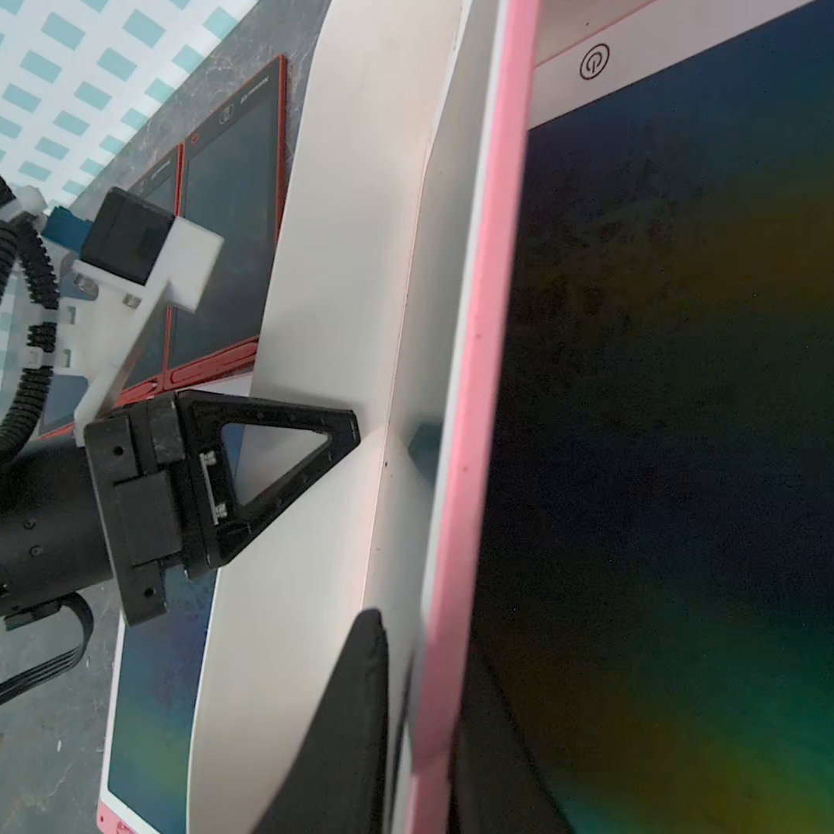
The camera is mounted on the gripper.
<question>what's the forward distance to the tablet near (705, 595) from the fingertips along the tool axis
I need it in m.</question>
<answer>Approximately 0.054 m.</answer>
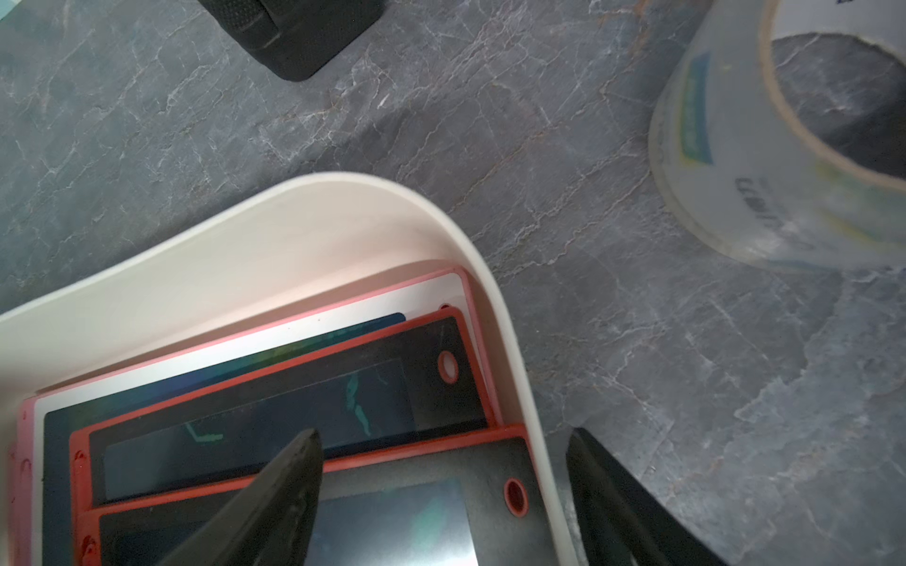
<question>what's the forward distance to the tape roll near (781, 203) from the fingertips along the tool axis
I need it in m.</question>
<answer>Approximately 0.024 m.</answer>
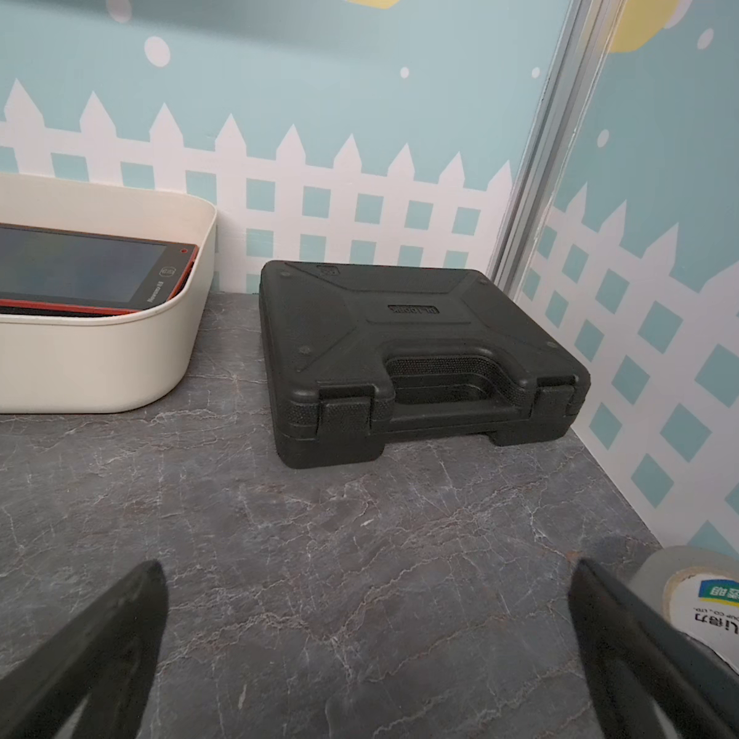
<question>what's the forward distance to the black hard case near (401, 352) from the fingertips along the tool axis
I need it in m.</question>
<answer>Approximately 0.206 m.</answer>
